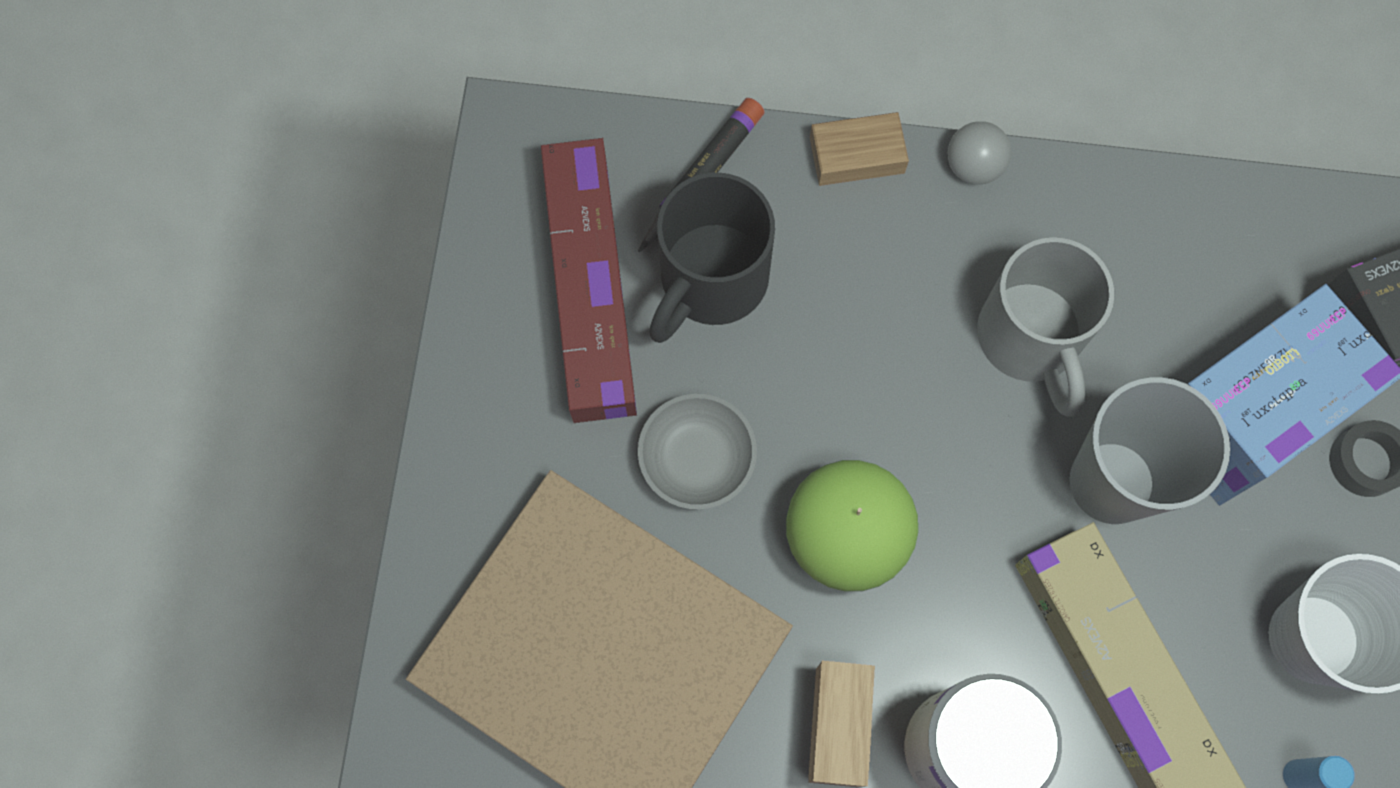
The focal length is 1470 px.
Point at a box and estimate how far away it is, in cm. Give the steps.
Pixel: (599, 648)
Edges: (477, 577), (724, 735)
Size in the image = sqrt((724 - 477)^2 + (735 - 577)^2) = 293 px
Real size: about 18.3 cm
Distance = focal length * real size / size in the image = 1470 * 18.3 / 293 = 91.8 cm
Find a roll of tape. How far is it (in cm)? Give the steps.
Pixel: (1349, 467)
Edges: (1364, 421), (1364, 496)
Size in the image = 496 - 421 = 75 px
Real size: about 4.9 cm
Distance = focal length * real size / size in the image = 1470 * 4.9 / 75 = 96.0 cm
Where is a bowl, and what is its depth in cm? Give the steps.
Pixel: (697, 451)
Edges: (638, 451), (756, 451)
Size in the image = 756 - 638 = 118 px
Real size: about 7.7 cm
Distance = focal length * real size / size in the image = 1470 * 7.7 / 118 = 95.9 cm
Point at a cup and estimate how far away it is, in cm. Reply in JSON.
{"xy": [1343, 626], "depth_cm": 93.2}
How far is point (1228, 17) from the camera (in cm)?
181.5
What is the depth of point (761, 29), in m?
1.812
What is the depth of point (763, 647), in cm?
91.0
